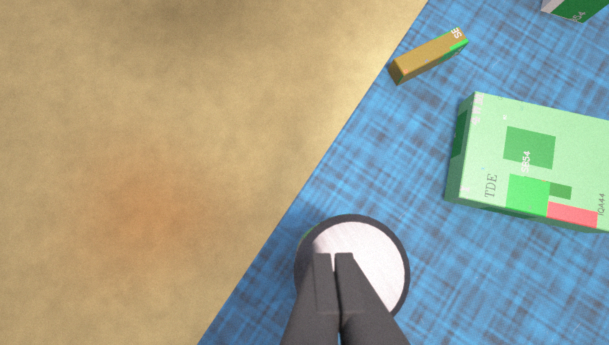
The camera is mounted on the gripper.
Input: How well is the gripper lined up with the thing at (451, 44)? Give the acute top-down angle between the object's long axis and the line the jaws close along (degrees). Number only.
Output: 27
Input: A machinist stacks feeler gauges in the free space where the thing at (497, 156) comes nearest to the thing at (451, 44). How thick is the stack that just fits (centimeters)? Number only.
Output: 3.9
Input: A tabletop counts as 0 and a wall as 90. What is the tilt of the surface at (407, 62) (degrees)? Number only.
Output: 0
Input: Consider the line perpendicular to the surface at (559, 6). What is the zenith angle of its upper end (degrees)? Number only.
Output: 90
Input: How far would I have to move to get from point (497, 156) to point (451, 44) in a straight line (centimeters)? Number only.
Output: 9.9
